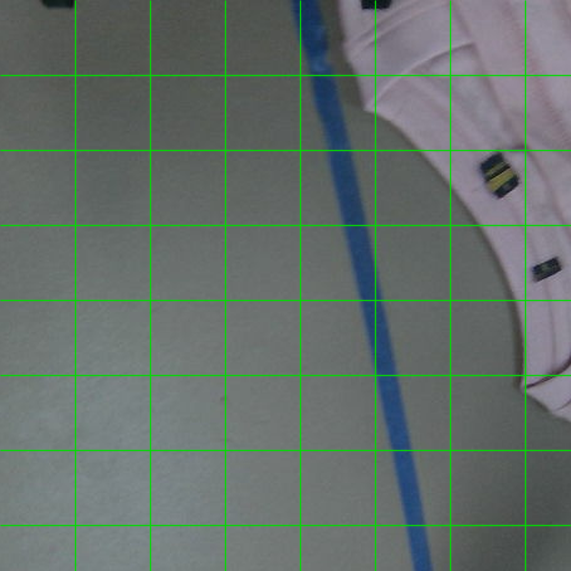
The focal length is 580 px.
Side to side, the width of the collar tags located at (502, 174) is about 1.3 cm.
